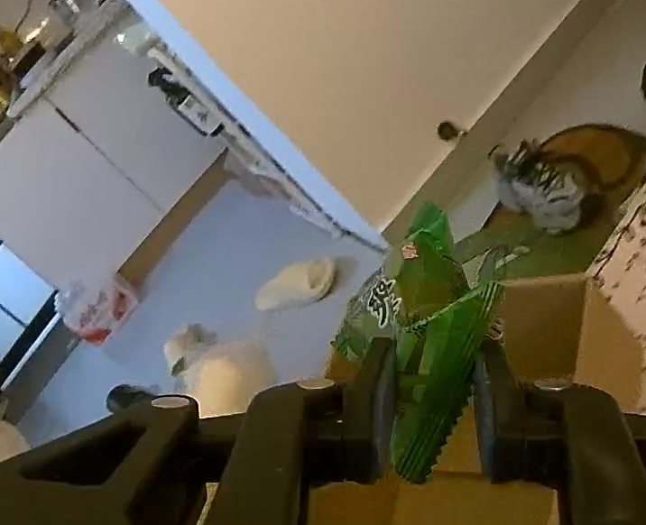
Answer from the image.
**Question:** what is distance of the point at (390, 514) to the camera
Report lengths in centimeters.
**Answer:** 39 centimeters

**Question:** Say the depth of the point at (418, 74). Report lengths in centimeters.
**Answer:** 132 centimeters

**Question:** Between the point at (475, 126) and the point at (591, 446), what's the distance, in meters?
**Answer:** 1.36 meters

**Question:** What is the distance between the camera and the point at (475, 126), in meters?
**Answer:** 1.37 meters

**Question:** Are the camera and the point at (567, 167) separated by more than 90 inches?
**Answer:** no

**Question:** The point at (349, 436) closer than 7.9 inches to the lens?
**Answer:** yes

